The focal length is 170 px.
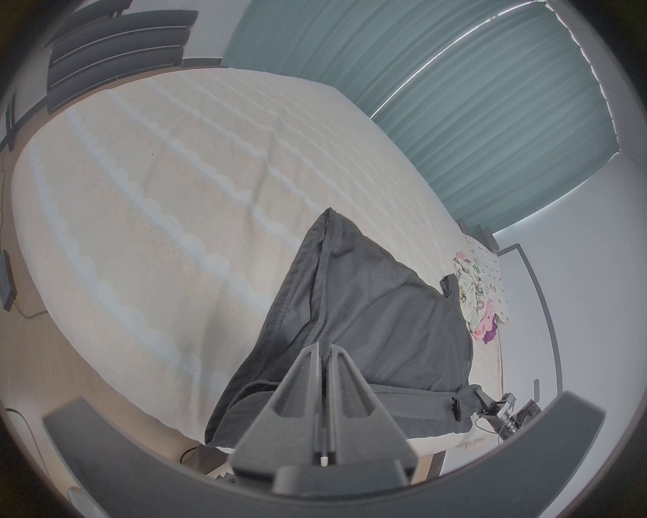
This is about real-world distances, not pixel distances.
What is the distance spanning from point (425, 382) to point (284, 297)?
0.921 feet

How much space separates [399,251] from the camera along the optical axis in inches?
13.88

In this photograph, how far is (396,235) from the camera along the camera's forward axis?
37.7 centimetres

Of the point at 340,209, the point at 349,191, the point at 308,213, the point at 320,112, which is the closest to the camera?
the point at 308,213

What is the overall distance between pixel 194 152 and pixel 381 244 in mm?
325

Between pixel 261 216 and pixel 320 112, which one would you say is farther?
pixel 320 112

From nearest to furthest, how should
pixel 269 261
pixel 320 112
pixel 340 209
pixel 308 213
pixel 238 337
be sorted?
pixel 238 337 → pixel 269 261 → pixel 308 213 → pixel 340 209 → pixel 320 112

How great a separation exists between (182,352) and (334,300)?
152mm

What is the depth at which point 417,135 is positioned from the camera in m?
1.169

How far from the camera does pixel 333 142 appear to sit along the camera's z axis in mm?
388

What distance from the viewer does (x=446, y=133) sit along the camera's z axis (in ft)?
3.468

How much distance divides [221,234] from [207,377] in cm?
12.3

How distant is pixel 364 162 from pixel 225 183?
15.84 inches

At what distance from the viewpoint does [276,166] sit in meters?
0.233

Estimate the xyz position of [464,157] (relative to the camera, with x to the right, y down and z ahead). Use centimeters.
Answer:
(123.9, -88.4, 112.5)

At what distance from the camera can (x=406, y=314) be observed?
270 millimetres

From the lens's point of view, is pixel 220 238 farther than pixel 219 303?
Yes

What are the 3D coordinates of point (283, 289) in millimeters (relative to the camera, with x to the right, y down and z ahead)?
(-39, 30, 169)

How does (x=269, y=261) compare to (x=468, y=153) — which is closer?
(x=269, y=261)

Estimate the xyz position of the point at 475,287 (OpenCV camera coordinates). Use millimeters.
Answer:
(613, 113, 557)

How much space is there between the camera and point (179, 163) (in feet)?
0.473

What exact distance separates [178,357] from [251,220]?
0.144 m

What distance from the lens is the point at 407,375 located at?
0.700 ft
